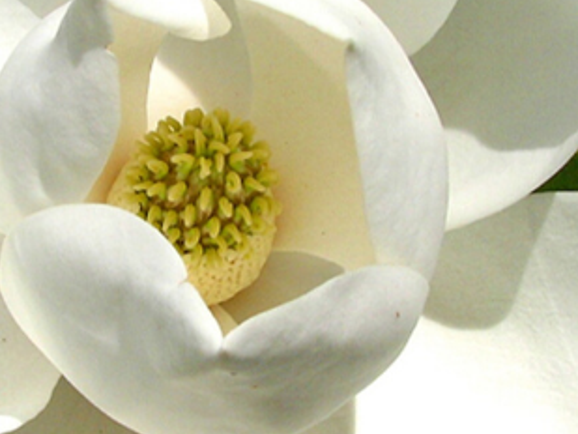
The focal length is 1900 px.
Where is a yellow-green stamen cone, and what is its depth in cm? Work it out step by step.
Location: (204, 197)
Edge pixels: (167, 116), (247, 285)
Apparent size = sqrt((247 - 167)^2 + (285 - 116)^2) = 187 px
Actual size: about 3.5 cm
Distance = focal length * actual size / apparent size = 1900 * 3.5 / 187 = 35.6 cm
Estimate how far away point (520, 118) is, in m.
0.336
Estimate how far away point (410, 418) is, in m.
0.336
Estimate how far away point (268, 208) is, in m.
0.357
